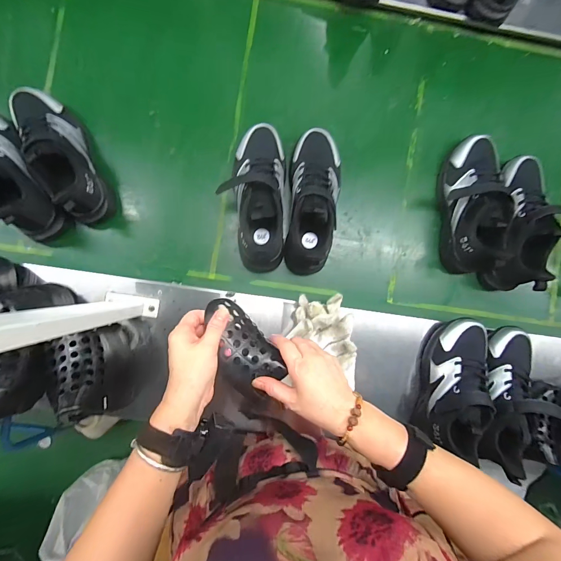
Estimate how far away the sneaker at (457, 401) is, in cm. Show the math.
Edges: (469, 319), (449, 451)
Real size across the line of sight ≈ 22.2 cm
Size in the image = √((469 − 449)² + (451 − 319)²) = 134 px
Focal length ≈ 320 px
Depth = focal length × real size ÷ size in the image = 320 × 22.2 ÷ 134 = 53.0 cm
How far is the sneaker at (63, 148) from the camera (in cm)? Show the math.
Edges: (30, 87), (91, 226)
Real size across the line of sight ≈ 24.5 cm
Size in the image = √((91 − 30)² + (226 − 87)²) = 152 px
Depth = focal length × real size ÷ size in the image = 320 × 24.5 ÷ 152 = 51.6 cm
